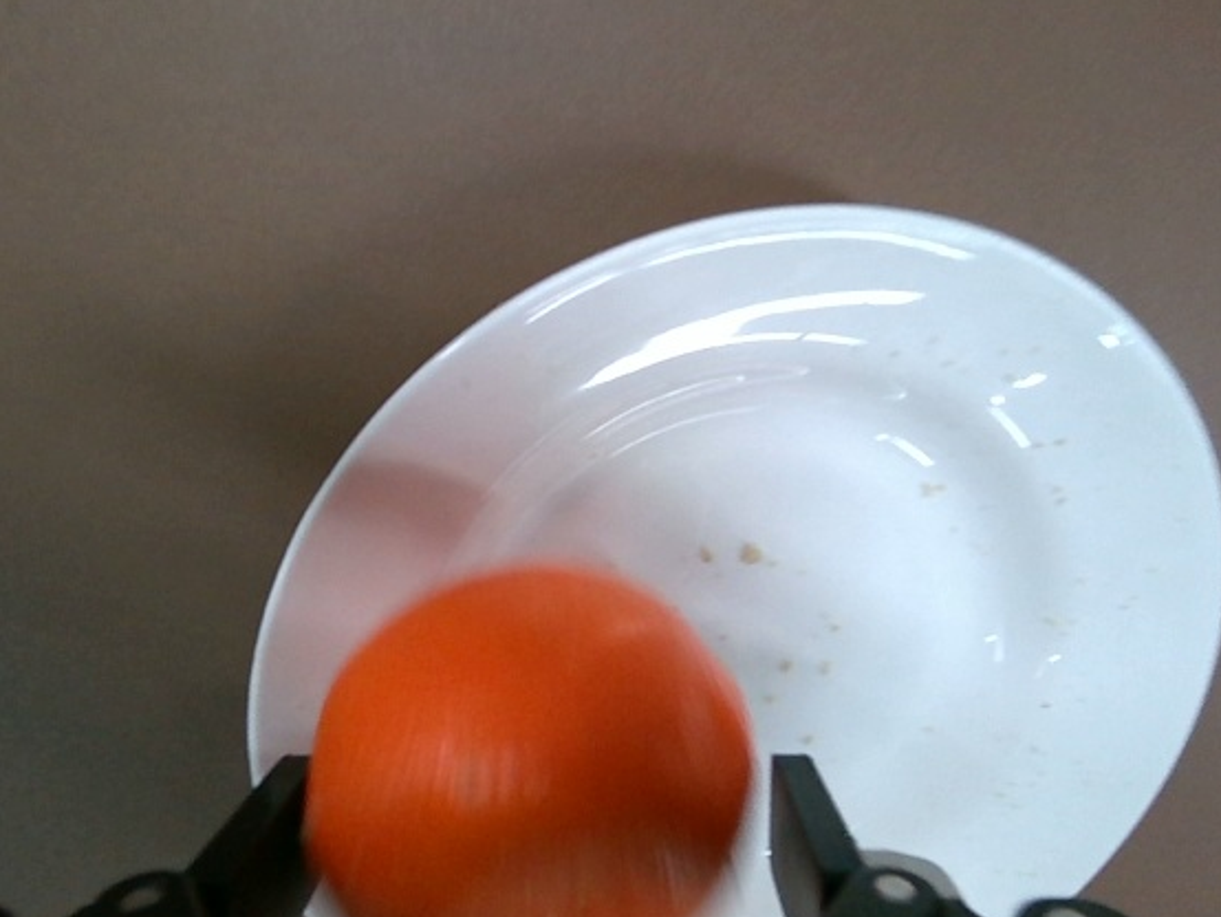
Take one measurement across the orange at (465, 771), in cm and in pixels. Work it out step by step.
Physical span: about 6.7 cm
Edge pixels: (311, 771), (750, 771)
Apparent span = 750 - 311 = 439 px
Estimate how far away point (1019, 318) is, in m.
0.176
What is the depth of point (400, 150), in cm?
17.1
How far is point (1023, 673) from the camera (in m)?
0.215
